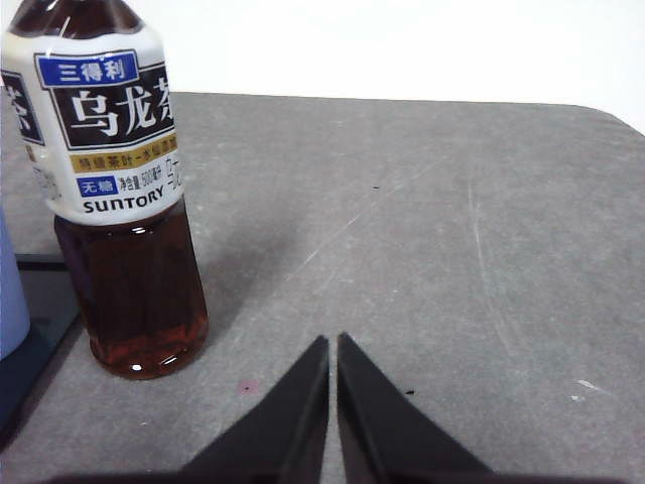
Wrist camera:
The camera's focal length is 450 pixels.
Give me the range from the camera to pixel (577, 310). Roughly is fine. Answer: Close to 12 inches.
How far does pixel (147, 469) lie from the point of view of this shot? Roughly is fine. Answer: It's roughly 8 inches from the lens.
So which is further, pixel (475, 354) or pixel (21, 442)? Answer: Pixel (475, 354) sits farther back.
Say how far pixel (147, 469) is from pixel (390, 228). Roughly is fine. Answer: approx 10 inches
Guess how far pixel (439, 224) is from the lens. Roughly is fine. Answer: 16 inches, roughly.
Does the camera see pixel (390, 228) from a shorter distance than pixel (368, 77)? Answer: yes
